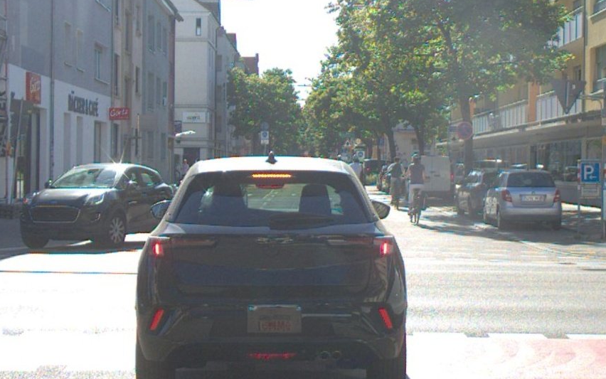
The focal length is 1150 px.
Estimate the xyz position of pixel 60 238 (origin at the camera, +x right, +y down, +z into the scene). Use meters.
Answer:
(-4.42, 0.85, 21.01)

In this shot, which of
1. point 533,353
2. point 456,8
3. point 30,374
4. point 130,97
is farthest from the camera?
point 130,97

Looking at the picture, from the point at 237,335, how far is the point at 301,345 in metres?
0.42

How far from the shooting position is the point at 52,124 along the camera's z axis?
35.5 meters

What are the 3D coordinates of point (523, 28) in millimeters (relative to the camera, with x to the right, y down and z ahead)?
(7673, -5364, 39781)

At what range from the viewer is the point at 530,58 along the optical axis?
146 ft

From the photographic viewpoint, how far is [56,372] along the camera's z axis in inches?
333

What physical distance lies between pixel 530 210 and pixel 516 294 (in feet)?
53.1

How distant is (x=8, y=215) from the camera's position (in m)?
29.4

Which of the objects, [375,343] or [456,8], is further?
[456,8]

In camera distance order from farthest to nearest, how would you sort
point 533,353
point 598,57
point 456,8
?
point 598,57 > point 456,8 > point 533,353

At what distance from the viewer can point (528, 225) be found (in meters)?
30.9

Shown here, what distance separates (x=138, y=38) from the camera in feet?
182

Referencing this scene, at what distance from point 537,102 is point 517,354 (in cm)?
4653

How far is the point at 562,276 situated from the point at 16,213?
17.6m

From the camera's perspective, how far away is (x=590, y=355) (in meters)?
9.27

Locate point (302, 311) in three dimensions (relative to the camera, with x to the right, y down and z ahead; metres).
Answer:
(0.00, 0.71, 7.02)

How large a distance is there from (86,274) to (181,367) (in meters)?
8.14

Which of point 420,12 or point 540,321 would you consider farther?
point 420,12

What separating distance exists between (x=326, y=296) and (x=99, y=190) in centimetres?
1490

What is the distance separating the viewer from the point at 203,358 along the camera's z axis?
717cm

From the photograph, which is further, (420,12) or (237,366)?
(420,12)

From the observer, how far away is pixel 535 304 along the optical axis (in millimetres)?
12332
